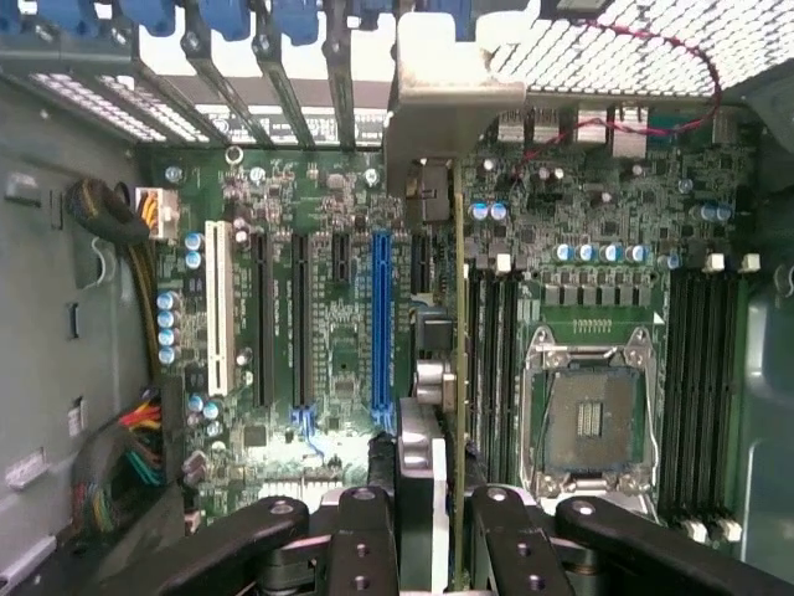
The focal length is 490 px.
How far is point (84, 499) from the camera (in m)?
0.186
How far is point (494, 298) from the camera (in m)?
0.257
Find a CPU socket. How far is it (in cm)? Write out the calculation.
Location: (593, 411)
Edges: (520, 416), (648, 418)
Size in pixels = √((648 - 520)² + (418 - 416)²) = 128 px
Real size ≈ 7.3 cm
Distance from the camera = focal length · real size / size in pixels = 490 · 7.3 / 128 = 27.9 cm
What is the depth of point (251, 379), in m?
0.254
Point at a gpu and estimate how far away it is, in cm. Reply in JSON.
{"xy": [431, 428], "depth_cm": 12.9}
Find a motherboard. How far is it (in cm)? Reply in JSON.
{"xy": [329, 373], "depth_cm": 25.8}
